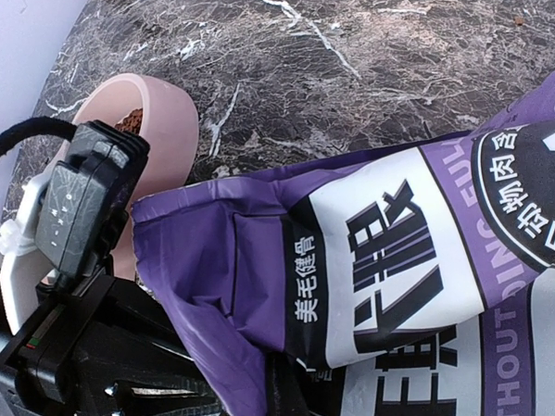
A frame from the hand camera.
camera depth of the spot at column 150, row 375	4 in
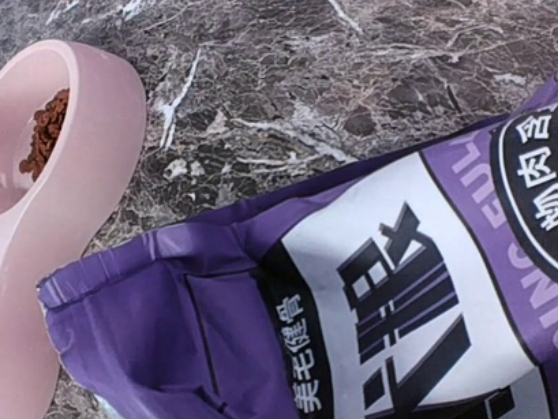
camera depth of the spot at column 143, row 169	11 in
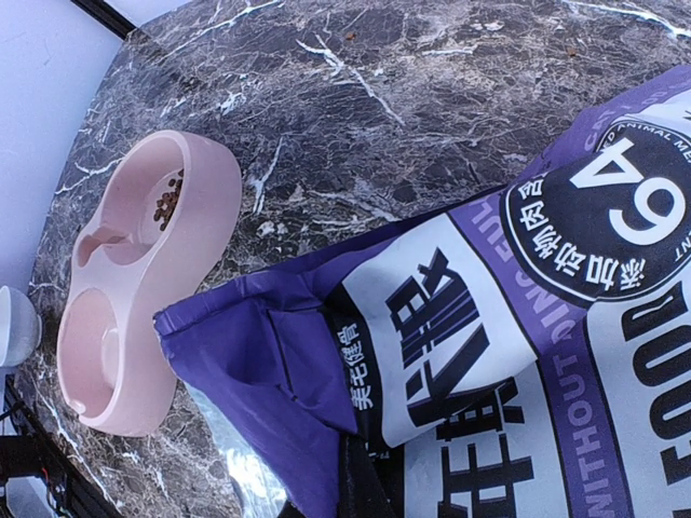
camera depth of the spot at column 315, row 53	12 in
